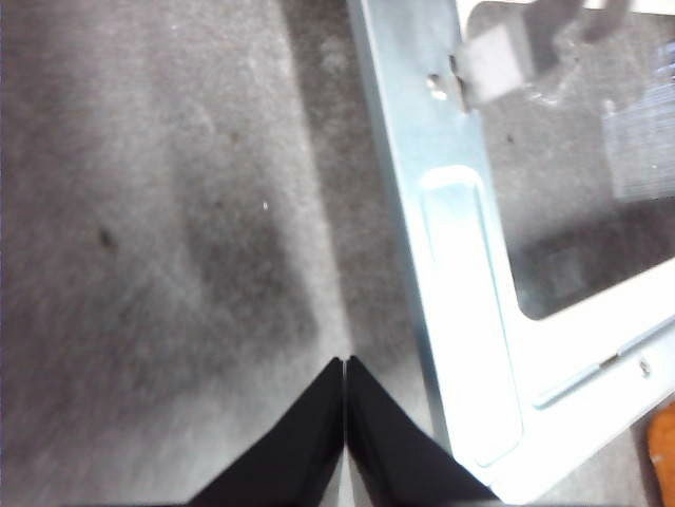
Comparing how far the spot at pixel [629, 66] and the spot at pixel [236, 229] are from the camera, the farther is the spot at pixel [629, 66].
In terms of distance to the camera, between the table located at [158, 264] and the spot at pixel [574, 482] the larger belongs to the spot at pixel [574, 482].
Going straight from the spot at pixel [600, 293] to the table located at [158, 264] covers 13.1 centimeters.
